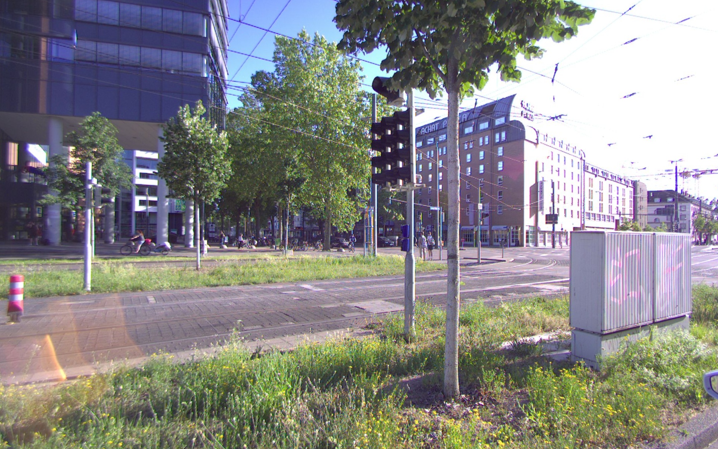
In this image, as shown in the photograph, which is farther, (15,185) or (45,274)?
(15,185)

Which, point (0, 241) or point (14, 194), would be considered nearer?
point (0, 241)

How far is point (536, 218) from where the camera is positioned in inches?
2839

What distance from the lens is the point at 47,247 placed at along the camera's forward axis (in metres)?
25.4

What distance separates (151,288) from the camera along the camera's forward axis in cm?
1039

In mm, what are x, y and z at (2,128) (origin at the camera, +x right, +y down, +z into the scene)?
(-30945, -8040, 32527)

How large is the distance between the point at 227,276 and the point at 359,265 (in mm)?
6546

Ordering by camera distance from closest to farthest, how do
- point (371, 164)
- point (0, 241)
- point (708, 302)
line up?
point (371, 164) < point (708, 302) < point (0, 241)

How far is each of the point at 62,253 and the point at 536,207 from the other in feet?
237

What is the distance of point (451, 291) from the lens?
10.5 m

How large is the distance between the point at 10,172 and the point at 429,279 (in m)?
42.7

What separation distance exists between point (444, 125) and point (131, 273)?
12365mm

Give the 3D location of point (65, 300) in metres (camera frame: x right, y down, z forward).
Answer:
(-6.68, 1.67, 8.47)

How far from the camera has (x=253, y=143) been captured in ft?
100

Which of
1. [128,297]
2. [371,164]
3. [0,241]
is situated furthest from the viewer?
[0,241]

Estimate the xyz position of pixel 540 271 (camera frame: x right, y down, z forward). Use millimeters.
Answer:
(8215, 2024, 16627)

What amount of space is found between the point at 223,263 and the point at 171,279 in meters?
4.61

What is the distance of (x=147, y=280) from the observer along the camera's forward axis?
37.8ft

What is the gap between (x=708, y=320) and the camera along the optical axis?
6051mm

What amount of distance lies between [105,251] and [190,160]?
17526mm

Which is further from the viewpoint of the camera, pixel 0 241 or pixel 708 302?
pixel 0 241

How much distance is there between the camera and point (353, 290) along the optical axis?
1028 cm

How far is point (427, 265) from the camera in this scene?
725 inches
